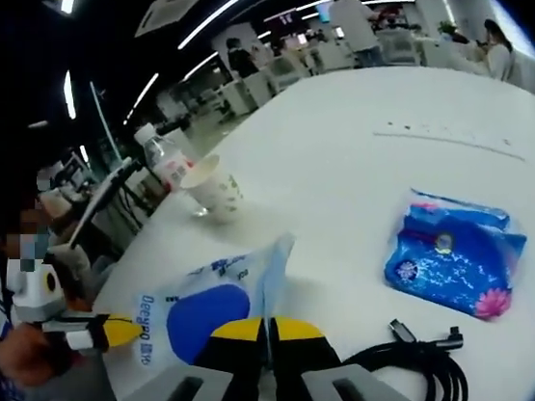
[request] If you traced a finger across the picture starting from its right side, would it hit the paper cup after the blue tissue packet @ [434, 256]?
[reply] yes
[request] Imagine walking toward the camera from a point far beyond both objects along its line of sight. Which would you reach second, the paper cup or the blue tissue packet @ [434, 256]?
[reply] the blue tissue packet
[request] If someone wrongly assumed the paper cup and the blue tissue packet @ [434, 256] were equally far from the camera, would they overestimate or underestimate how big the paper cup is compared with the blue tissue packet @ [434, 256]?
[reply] underestimate
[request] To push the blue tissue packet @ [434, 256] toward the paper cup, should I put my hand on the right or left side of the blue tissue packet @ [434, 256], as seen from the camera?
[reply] right
